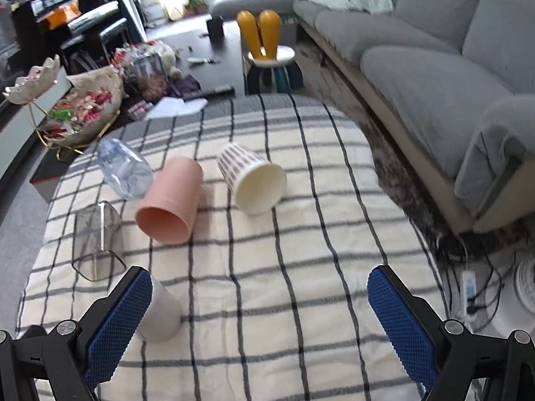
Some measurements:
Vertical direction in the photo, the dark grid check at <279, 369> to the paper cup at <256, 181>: up.
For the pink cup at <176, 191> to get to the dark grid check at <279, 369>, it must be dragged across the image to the right.
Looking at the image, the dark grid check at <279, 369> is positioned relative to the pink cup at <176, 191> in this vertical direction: down.
